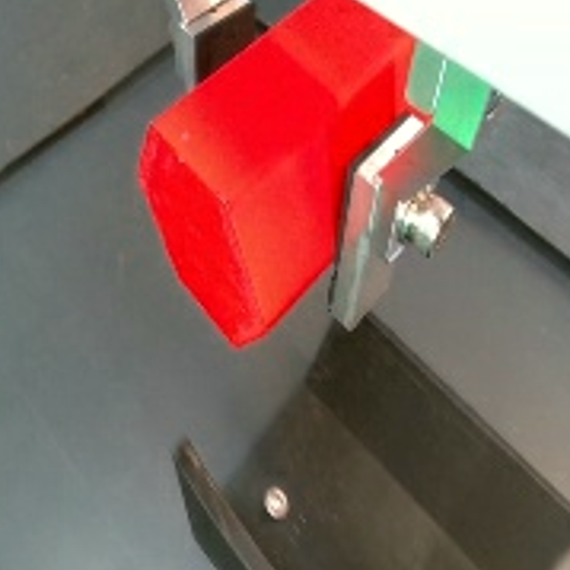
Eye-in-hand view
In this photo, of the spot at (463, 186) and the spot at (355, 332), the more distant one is the spot at (463, 186).
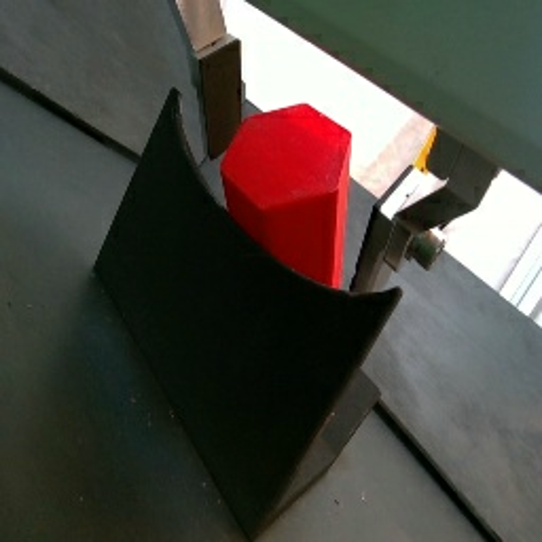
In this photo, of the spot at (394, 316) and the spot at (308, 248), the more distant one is the spot at (394, 316).
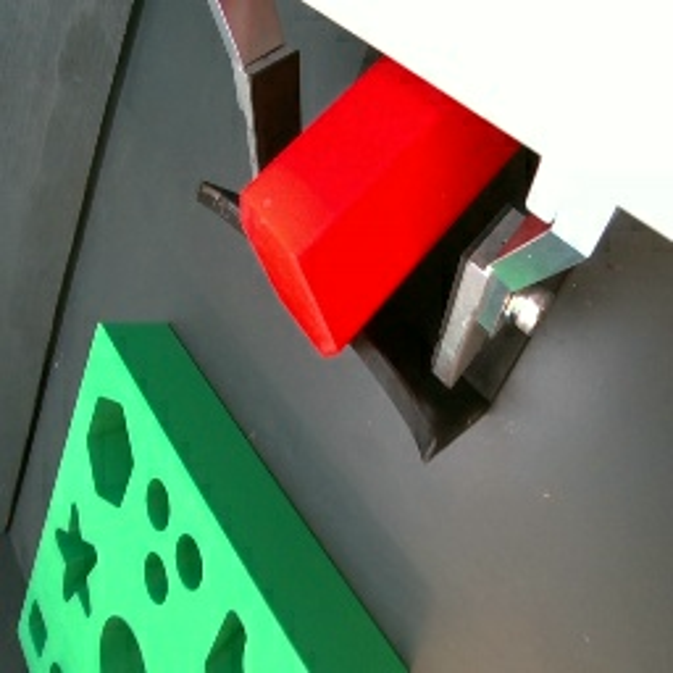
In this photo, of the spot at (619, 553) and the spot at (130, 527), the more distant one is the spot at (130, 527).
